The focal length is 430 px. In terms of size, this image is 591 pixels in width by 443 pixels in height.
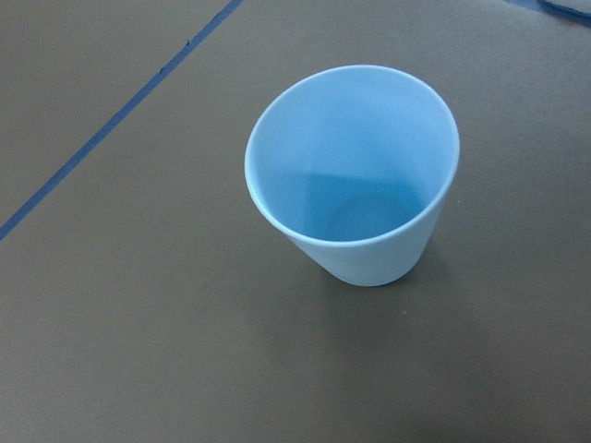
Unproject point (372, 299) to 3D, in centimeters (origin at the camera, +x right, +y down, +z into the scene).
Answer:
(3.9, 3.9, 22.0)

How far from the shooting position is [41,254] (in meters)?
0.280

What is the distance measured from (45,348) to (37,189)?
0.381ft

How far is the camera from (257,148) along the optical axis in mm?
166

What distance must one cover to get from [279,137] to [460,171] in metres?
0.115

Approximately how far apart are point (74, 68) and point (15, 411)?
256mm

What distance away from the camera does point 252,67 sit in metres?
0.303

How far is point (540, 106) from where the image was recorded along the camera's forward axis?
0.241 meters

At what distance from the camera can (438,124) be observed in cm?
16.5

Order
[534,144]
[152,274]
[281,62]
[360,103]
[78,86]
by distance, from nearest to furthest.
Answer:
[360,103], [534,144], [152,274], [281,62], [78,86]

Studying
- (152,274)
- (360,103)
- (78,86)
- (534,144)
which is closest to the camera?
(360,103)

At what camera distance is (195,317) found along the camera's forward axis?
0.238 meters

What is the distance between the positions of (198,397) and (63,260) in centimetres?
13.0

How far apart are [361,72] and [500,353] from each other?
0.462 feet

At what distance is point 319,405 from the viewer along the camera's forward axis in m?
0.206

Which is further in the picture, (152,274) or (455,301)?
(152,274)

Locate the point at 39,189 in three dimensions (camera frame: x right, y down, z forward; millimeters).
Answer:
(-181, -24, 303)

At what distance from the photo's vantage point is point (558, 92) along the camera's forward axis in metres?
0.242

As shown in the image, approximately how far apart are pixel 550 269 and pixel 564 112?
3.64 inches

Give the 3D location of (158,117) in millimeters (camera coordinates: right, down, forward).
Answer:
(-97, -75, 304)

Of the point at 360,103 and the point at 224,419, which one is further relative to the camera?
the point at 224,419

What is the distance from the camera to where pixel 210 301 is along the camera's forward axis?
240 millimetres

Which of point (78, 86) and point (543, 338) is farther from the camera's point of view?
point (78, 86)
